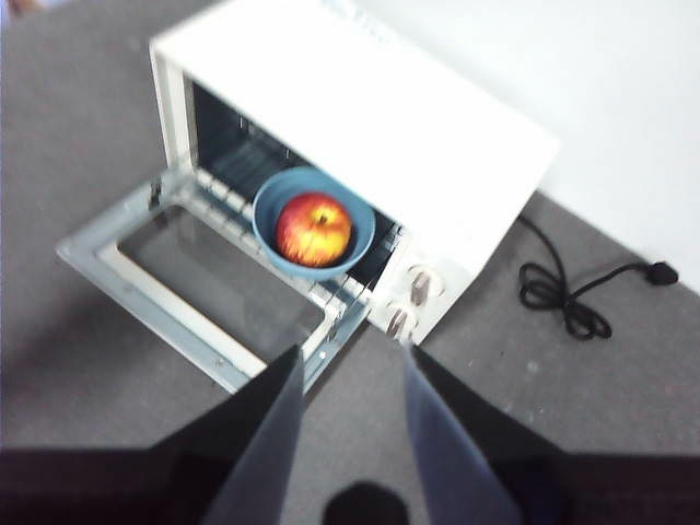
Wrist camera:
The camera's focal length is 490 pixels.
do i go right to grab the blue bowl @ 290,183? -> No
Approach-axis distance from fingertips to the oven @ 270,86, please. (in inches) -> 14.1 in
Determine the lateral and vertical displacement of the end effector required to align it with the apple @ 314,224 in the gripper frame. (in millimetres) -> Left 40 mm; down 61 mm
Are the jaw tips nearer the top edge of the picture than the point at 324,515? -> Yes
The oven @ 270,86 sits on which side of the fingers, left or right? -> Left
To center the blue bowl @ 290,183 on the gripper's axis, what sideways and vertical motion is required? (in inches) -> Left 2.6 in; down 1.3 in
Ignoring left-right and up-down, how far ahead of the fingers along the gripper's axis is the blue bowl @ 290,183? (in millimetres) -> 371 mm
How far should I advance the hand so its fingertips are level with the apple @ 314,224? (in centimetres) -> 32.3 cm
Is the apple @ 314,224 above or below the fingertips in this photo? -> Above
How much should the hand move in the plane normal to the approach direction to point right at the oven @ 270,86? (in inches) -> Left 3.1 in; up 2.3 in
